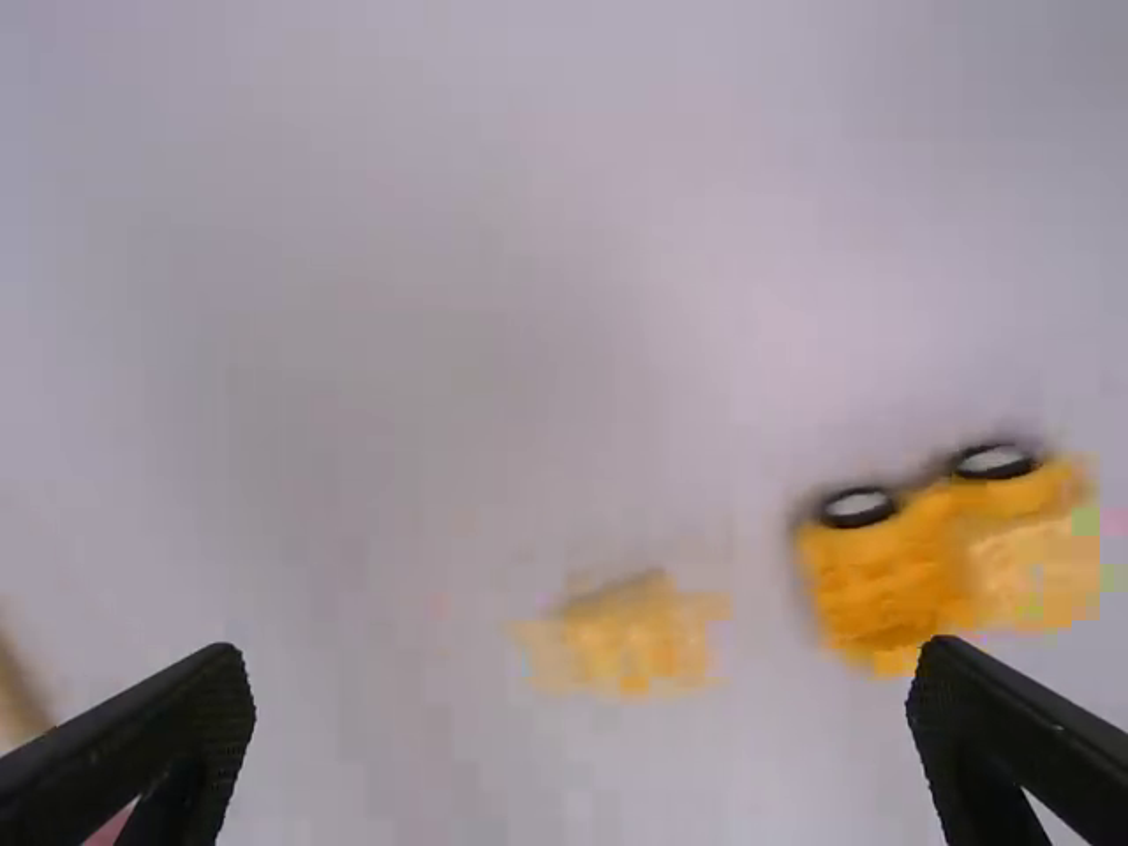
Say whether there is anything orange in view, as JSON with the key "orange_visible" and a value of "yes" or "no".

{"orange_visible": "yes"}

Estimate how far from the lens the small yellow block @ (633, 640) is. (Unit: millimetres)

238

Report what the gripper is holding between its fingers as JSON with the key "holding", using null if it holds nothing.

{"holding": null}

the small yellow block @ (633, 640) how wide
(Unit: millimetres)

47

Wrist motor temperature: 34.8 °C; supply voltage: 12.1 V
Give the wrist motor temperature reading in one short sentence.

The wrist motor temperature is 34.8 °C.

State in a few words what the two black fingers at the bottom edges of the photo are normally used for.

Gripping and picking up objects

